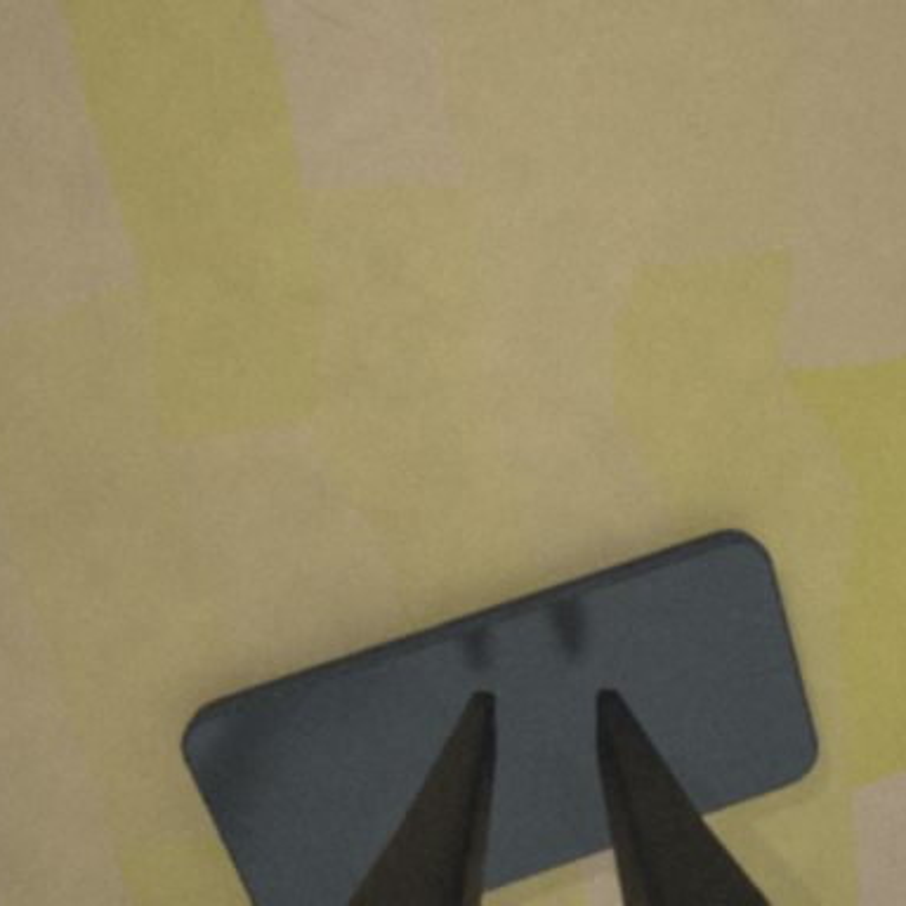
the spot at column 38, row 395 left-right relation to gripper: left
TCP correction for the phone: right by 0.000 m, up by 0.010 m
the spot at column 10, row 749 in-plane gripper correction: left by 0.134 m, down by 0.014 m
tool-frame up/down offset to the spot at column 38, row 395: up by 0.075 m
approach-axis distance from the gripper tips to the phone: 0.020 m
